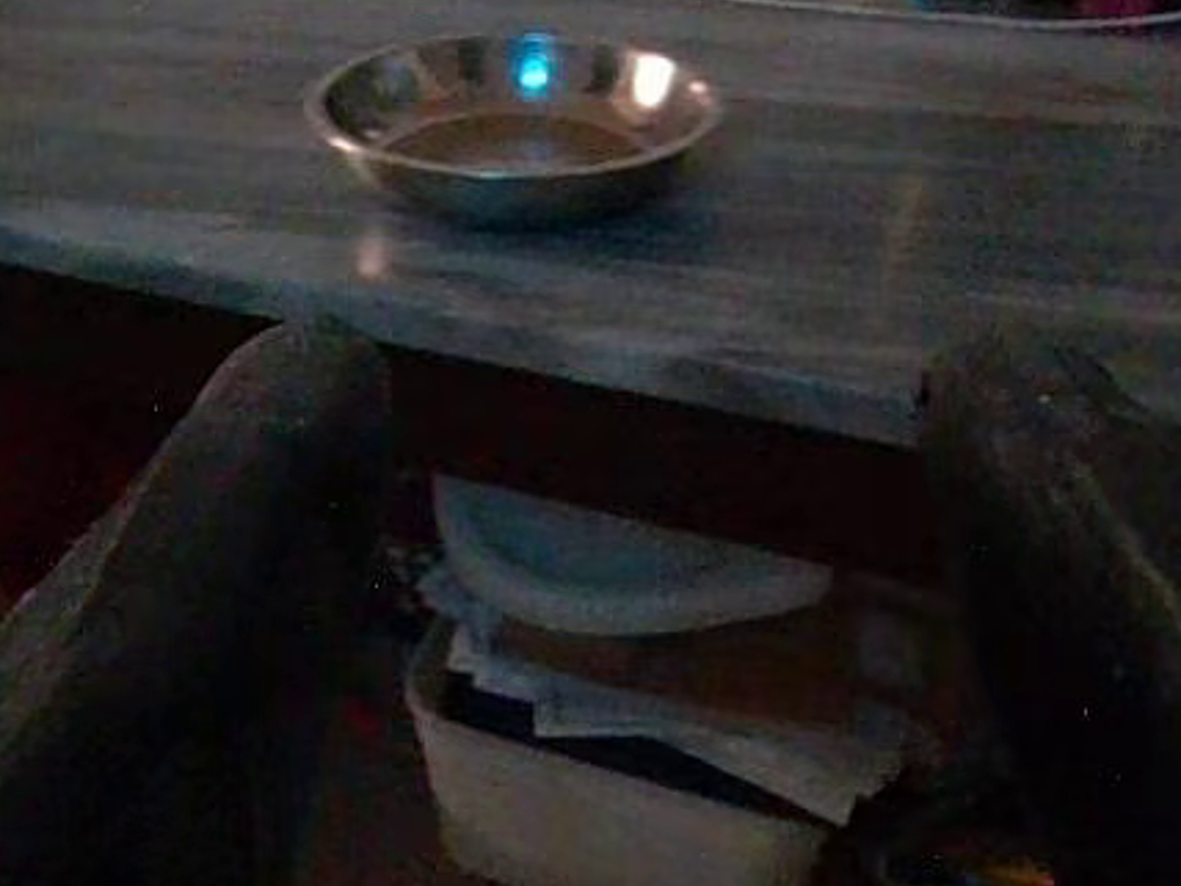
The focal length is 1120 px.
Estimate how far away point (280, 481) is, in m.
0.07
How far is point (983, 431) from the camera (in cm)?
8.7
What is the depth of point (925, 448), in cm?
10.0
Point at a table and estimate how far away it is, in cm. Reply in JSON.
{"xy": [1124, 255], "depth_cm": 34.6}
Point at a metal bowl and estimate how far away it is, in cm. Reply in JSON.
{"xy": [514, 128], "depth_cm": 40.1}
